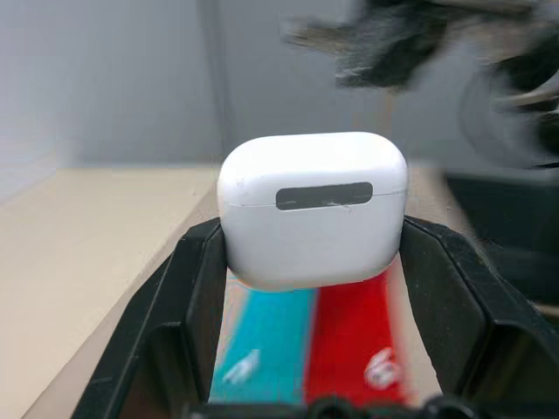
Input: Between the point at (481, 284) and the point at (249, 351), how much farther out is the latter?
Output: 211 mm more distance.
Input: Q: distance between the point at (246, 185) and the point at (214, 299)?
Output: Somewhere around 28 mm.
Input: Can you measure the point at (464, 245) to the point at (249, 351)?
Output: Looks like 234 mm.
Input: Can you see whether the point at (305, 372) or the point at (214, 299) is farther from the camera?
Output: The point at (305, 372), by depth.
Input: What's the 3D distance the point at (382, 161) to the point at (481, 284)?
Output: Looks like 36 mm.
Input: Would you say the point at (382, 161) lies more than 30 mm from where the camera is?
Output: yep
